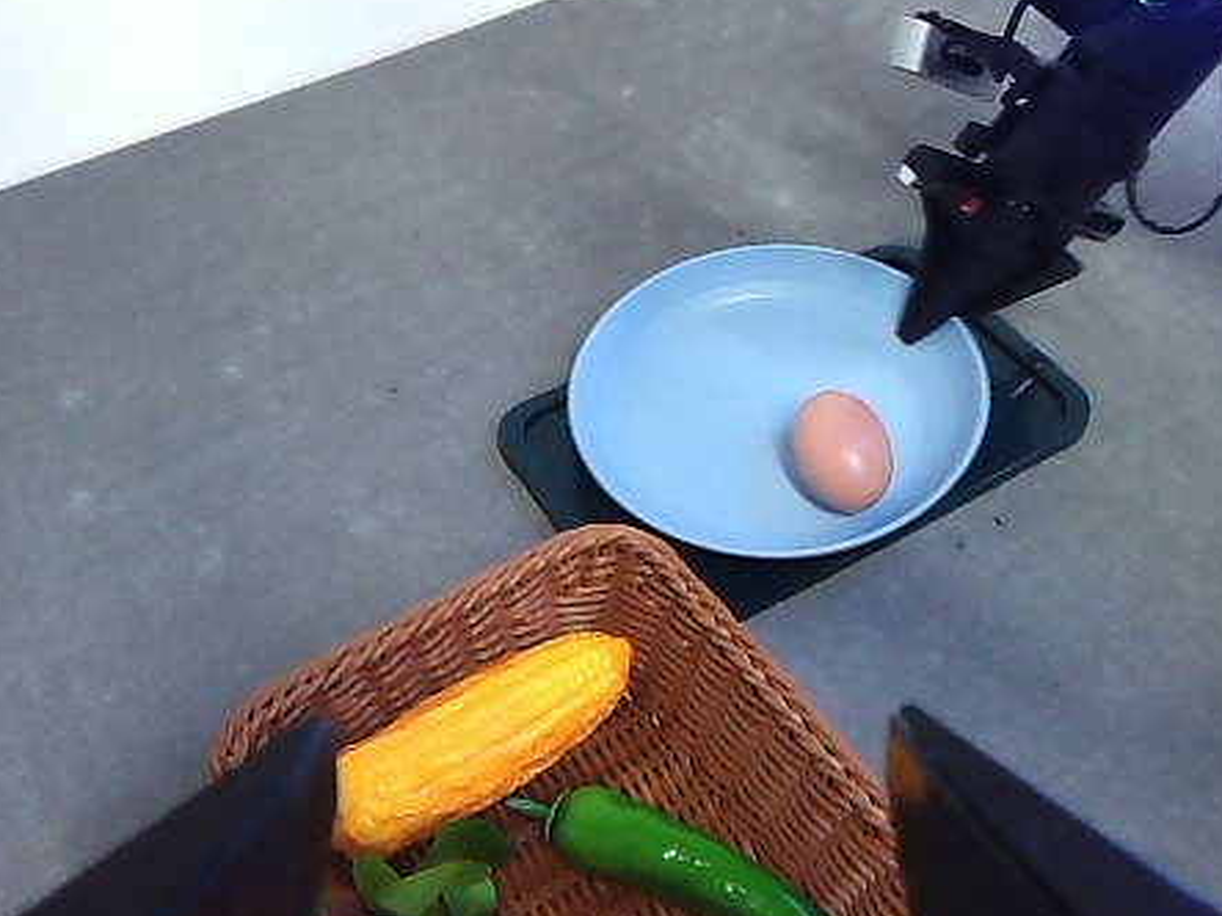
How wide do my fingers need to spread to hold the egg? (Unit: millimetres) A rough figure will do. 48
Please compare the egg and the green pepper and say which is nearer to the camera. green pepper
